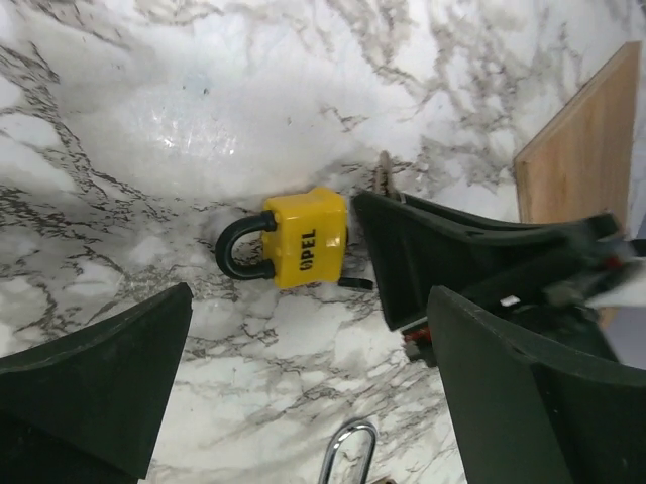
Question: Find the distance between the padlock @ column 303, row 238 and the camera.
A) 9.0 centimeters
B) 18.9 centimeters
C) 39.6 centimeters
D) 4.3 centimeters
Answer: B

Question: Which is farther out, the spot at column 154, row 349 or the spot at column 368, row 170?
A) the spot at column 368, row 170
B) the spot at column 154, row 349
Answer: A

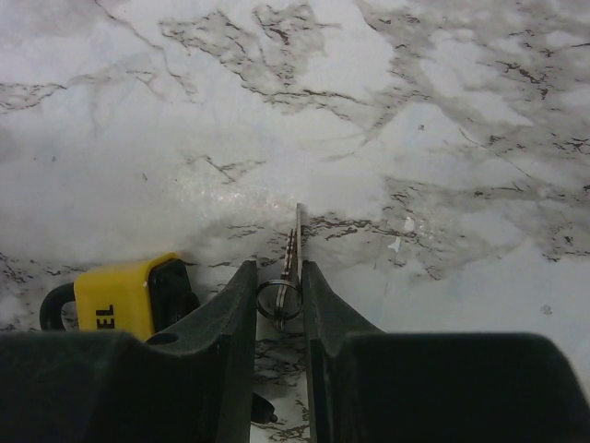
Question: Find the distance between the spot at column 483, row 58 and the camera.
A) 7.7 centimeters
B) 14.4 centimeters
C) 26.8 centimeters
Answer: B

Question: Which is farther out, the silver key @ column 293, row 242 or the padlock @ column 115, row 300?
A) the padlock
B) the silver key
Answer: B

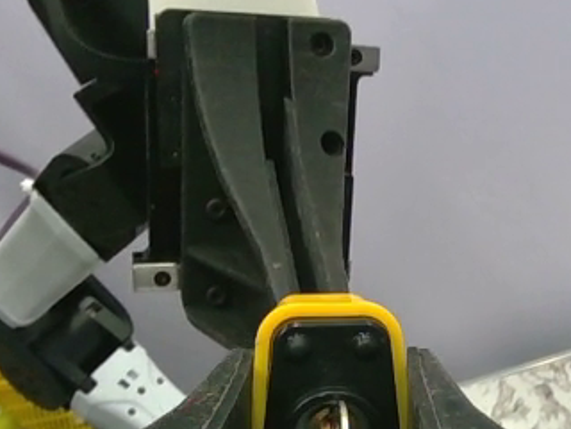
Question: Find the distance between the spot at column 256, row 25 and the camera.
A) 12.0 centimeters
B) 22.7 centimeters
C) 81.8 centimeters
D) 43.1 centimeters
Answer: B

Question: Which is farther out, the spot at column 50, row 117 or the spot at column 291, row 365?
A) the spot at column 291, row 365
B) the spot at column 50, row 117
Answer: B

